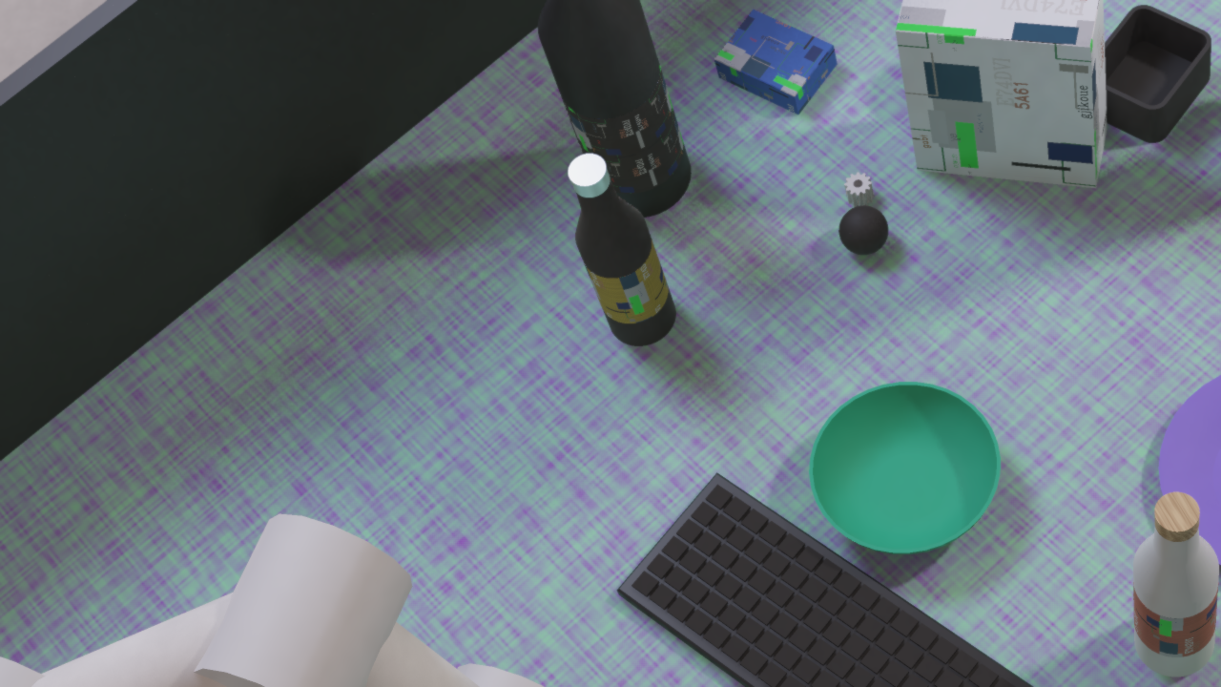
Between the spot at (509, 631) and the bottle @ (1175, 591), the one that lies farther from the camera is the spot at (509, 631).
The bin @ (1153, 72) has a depth from the camera of 2.02m.
In the real scene, the gear @ (858, 190) and the spot at (509, 631) are separated by 0.49m, point to point.
The camera sees the spot at (776, 615) at a depth of 1.82m.
The gear @ (858, 190) appears at a camera distance of 2.00m.
The camera is separated from the bowl @ (904, 468) by 1.88m.
The z-distance from the camera to the spot at (1178, 117) is 1.99m.
The spot at (179, 278) lies at roughly 2.07m from the camera.
